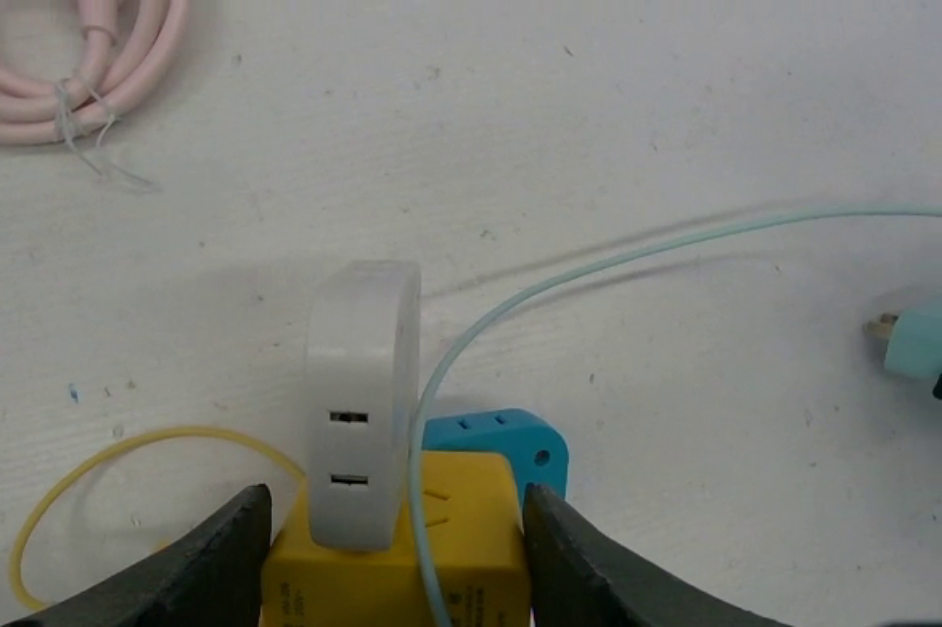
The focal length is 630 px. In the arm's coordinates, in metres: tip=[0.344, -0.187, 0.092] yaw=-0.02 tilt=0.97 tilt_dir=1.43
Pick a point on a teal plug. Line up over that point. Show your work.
Teal plug: pixel (912, 333)
Where the gripper would land: (403, 494)
Offset right in the image ≈ 0.216 m
Offset up in the image ≈ 0.060 m
Image right, in the arm's axes = (cos(yaw), sin(yaw)) = (cos(-0.02), sin(-0.02)) = (1.000, -0.020)
Image up, in the arm's axes = (-sin(yaw), cos(yaw)) = (0.020, 1.000)
Move = offset right · image right + offset up · image up = 0.216 · (1.000, -0.020) + 0.060 · (0.020, 1.000) = (0.217, 0.056) m
Target = tip + move = (0.344, -0.187) + (0.217, 0.056) = (0.561, -0.131) m
Distance to move = √(0.217² + 0.056²) = 0.224 m
Lined up before the move (within 0.02 m)? 0.224 ≥ 0.02, so no
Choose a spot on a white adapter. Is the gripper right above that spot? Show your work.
White adapter: pixel (365, 317)
Where the gripper would land: (403, 494)
Offset right in the image ≈ -0.013 m
Offset up in the image ≈ 0.033 m
Image right, in the arm's axes = (cos(yaw), sin(yaw)) = (cos(-0.02), sin(-0.02)) = (1.000, -0.020)
Image up, in the arm's axes = (-sin(yaw), cos(yaw)) = (0.020, 1.000)
Move = offset right · image right + offset up · image up = -0.013 · (1.000, -0.020) + 0.033 · (0.020, 1.000) = (-0.012, 0.033) m
Target = tip + move = (0.344, -0.187) + (-0.012, 0.033) = (0.332, -0.154) m
Distance to move = √((-0.012)² + 0.033²) = 0.035 m
Lined up (within 0.02 m)? 0.035 ≥ 0.02, so no
